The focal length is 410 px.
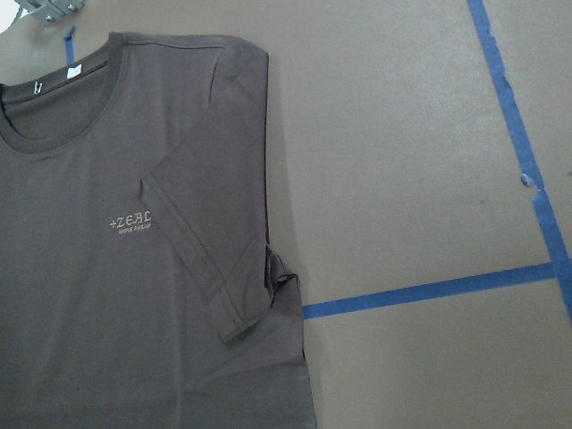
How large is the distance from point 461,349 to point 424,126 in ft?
0.515

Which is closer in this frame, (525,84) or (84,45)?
(525,84)

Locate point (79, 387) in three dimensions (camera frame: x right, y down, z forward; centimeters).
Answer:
(-17.9, 15.1, 35.7)

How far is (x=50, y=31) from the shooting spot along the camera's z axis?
483 millimetres

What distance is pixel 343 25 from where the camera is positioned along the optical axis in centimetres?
34.8

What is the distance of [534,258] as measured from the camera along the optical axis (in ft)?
0.857

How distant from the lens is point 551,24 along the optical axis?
289 millimetres

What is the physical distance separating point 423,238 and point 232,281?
0.483 feet

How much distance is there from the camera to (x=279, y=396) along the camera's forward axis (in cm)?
29.7

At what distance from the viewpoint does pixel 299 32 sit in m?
0.362

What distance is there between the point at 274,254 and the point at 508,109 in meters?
0.196

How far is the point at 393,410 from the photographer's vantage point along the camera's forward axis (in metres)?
0.270

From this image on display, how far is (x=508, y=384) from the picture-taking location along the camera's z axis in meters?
0.251

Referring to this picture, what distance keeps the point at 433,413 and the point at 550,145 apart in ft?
0.624

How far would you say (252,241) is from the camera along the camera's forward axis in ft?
1.074

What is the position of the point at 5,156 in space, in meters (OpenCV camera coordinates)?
(-0.316, -0.063, 0.462)

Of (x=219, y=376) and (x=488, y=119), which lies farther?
(x=219, y=376)

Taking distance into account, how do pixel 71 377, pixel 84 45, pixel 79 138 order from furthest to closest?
pixel 84 45 → pixel 79 138 → pixel 71 377

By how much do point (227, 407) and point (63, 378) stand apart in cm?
16.4

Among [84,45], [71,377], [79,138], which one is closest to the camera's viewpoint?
[71,377]

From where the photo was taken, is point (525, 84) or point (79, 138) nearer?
point (525, 84)

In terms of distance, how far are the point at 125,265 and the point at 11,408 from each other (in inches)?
6.81

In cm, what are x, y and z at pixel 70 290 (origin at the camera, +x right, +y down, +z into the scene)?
(-20.3, 7.2, 38.6)
